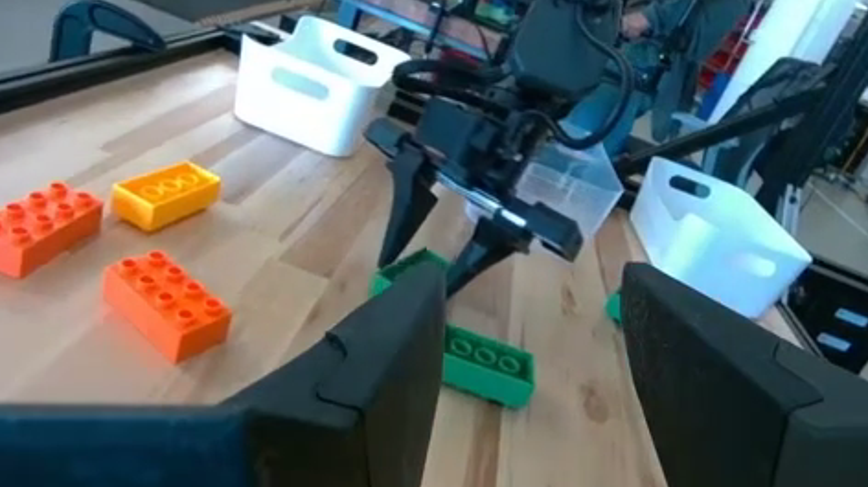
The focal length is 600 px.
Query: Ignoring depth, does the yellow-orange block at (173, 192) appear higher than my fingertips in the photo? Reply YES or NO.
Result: YES.
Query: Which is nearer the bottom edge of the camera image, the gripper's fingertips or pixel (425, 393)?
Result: Pixel (425, 393) is closer to the bottom edge than the gripper's fingertips.
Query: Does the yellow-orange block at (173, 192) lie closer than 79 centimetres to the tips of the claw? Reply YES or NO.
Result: YES
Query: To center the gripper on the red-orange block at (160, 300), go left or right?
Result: The red-orange block at (160, 300)? left.
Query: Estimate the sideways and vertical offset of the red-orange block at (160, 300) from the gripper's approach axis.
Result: It's 18 centimetres to the left and 10 centimetres down in the gripper's frame.
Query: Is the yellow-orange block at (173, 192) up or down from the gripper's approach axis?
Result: It's down.
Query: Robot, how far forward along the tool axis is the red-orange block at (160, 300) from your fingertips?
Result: 17 centimetres from the fingertips.
